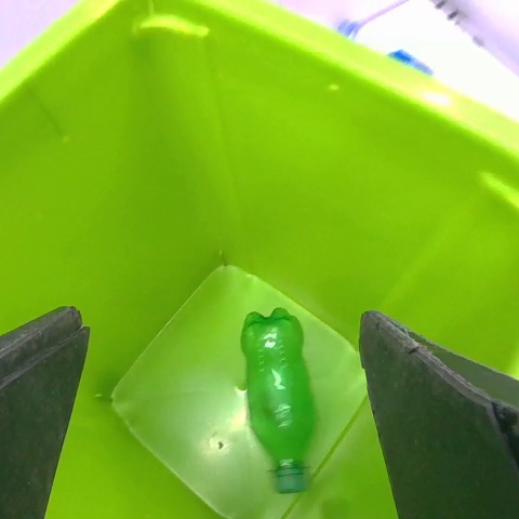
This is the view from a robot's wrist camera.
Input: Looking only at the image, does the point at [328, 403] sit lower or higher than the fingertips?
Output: Lower
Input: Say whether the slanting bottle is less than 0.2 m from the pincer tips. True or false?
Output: False
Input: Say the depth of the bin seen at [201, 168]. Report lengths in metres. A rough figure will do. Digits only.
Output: 0.40
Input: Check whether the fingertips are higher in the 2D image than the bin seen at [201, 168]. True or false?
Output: False
